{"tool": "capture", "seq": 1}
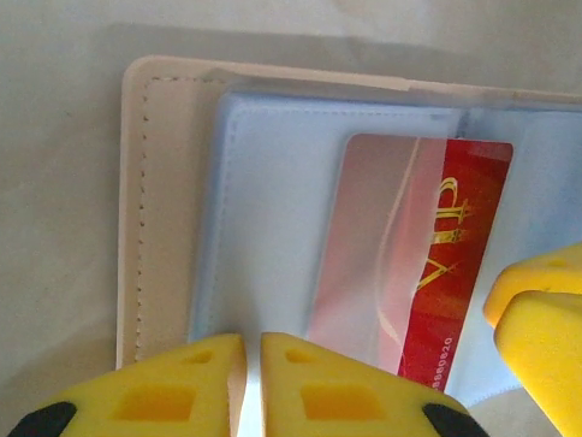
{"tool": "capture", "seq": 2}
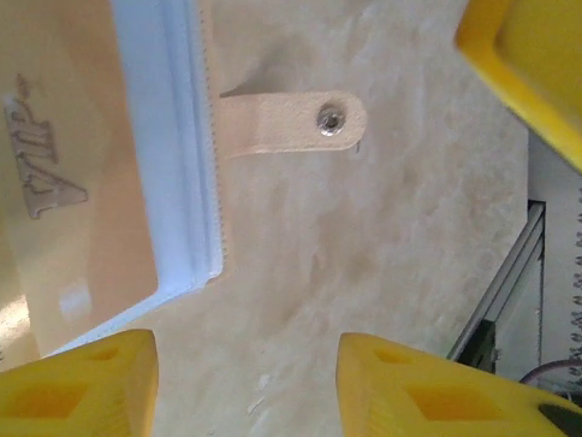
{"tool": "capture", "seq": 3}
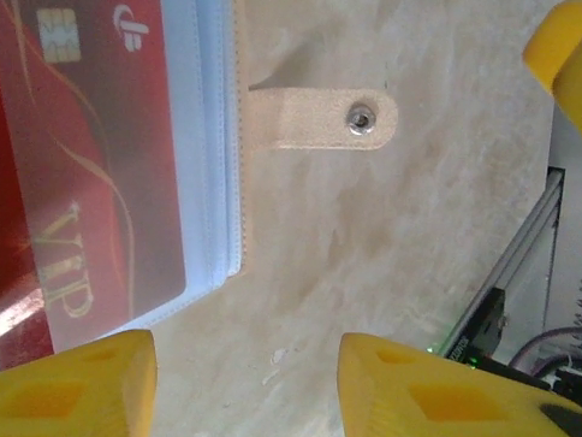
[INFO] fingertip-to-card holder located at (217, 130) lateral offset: 0.4in left
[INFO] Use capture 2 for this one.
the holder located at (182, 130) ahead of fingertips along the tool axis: 2.6in
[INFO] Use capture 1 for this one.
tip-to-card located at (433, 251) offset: 1.8in right, 0.2in up and 1.1in forward
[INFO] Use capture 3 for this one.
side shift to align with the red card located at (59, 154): 1.7in left
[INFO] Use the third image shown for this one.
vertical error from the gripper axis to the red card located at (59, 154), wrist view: 1.2in up
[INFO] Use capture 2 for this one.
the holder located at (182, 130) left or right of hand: left
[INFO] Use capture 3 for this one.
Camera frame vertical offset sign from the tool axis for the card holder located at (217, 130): up
